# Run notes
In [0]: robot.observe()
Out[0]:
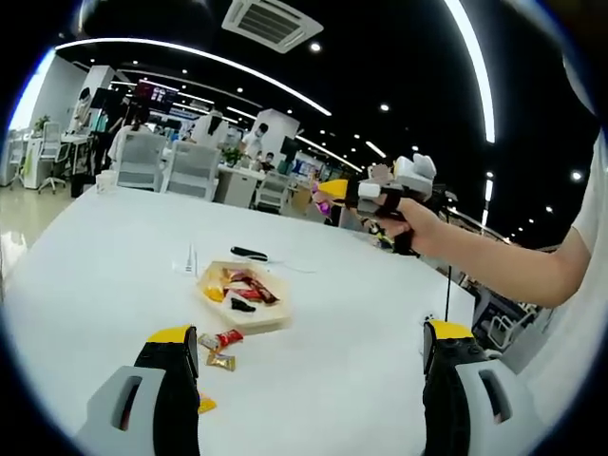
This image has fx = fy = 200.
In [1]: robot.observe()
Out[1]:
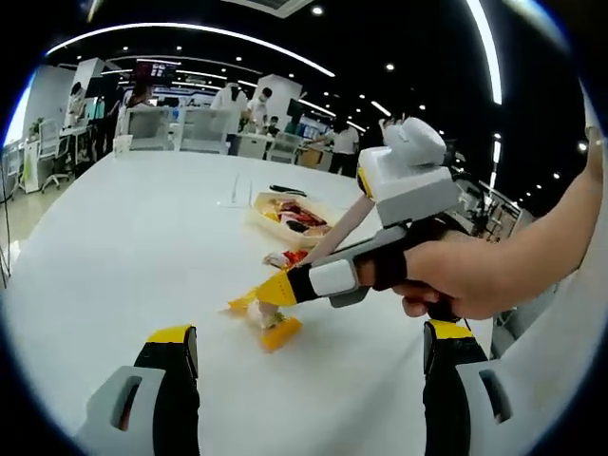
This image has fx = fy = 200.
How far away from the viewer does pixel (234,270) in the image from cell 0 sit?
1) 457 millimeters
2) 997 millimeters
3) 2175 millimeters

1

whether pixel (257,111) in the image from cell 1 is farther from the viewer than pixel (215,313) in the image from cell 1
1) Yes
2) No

1

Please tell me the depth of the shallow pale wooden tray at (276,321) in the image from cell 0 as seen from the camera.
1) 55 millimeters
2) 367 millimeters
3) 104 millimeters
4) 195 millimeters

2

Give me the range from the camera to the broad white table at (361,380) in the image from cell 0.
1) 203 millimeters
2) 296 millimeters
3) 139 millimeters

2

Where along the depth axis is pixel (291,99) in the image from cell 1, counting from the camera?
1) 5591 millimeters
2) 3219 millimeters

2

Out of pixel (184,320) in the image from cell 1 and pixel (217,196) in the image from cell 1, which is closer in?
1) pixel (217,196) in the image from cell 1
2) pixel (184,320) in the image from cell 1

2

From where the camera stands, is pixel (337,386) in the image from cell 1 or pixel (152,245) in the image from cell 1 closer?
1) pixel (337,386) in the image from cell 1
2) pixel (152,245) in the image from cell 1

1

